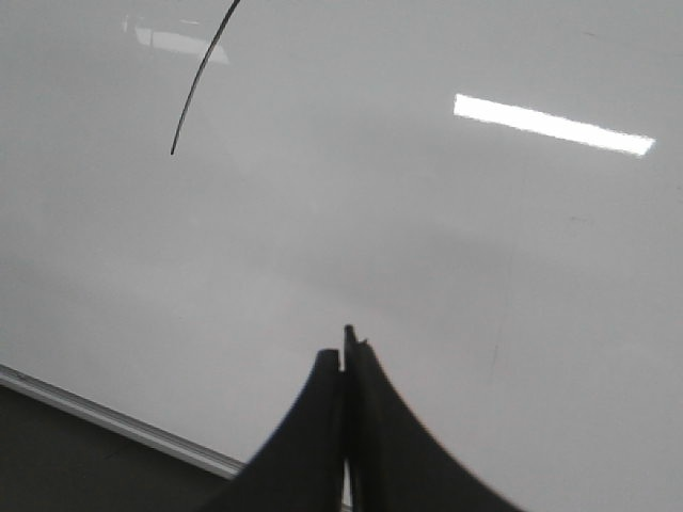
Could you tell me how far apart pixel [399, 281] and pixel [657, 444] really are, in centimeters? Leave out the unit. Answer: 18.0
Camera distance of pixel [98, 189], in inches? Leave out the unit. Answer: 16.0
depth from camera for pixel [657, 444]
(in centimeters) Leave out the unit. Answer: 31.5
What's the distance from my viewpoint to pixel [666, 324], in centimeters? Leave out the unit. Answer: 30.4
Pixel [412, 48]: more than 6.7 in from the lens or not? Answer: yes
